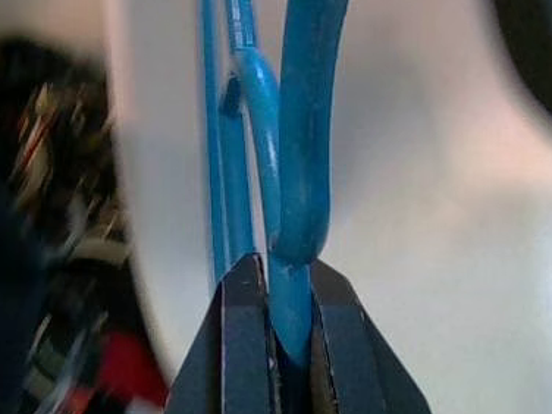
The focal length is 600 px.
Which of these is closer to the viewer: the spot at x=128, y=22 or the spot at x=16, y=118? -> The spot at x=128, y=22.
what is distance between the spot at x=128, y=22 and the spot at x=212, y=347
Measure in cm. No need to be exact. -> 43 cm.
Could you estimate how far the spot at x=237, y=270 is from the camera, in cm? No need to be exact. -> 9 cm.
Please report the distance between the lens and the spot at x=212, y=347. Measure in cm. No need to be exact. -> 8 cm.
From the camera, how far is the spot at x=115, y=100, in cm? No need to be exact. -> 49 cm.
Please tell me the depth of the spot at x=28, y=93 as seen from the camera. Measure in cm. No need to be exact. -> 78 cm.
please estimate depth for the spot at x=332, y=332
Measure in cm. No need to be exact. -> 8 cm.
